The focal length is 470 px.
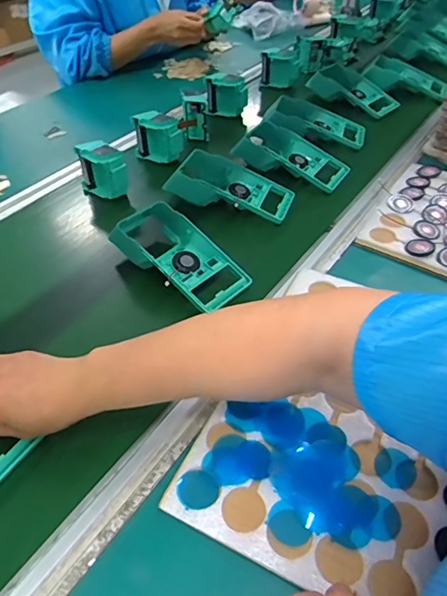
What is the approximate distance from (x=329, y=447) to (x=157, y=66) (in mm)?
1141

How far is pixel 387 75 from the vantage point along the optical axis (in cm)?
106.5

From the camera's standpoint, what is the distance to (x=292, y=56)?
1088mm

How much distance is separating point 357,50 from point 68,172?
91.9 cm

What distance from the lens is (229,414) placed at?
17.11 inches

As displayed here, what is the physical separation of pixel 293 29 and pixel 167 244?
1066mm

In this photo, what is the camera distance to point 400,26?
1464 mm

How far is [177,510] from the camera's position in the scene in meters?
0.37

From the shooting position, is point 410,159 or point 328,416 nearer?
point 328,416

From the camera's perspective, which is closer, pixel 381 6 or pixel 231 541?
pixel 231 541

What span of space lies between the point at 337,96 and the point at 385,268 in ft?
1.90

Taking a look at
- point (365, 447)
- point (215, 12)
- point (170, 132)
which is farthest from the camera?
point (215, 12)

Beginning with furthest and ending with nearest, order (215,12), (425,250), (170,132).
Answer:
(215,12)
(170,132)
(425,250)

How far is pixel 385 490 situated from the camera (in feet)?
1.26

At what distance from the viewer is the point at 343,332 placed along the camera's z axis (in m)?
0.34

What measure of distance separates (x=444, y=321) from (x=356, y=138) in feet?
2.19

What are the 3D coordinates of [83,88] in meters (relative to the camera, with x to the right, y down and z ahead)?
(-0.346, -0.520, 1.155)

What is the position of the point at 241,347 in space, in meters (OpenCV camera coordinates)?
(0.014, 0.039, 0.365)

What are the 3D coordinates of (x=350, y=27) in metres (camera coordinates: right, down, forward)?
(0.361, -0.772, 1.329)

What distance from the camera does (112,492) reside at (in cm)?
39.5

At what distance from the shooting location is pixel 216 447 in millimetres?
410

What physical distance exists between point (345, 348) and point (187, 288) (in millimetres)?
267
